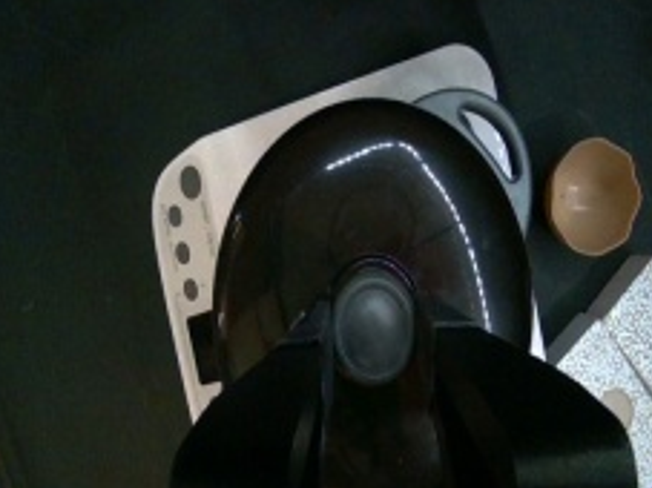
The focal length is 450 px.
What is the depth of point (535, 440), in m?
0.07
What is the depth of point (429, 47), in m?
0.25
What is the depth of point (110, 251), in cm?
25.4
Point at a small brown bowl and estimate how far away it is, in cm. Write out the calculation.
Pixel: (593, 193)
Edges: (547, 196), (639, 196)
Size in the image = 639 - 547 = 92 px
Actual size ≈ 4.6 cm
Depth = focal length * actual size / size in the image = 450 * 4.6 / 92 = 22.5 cm
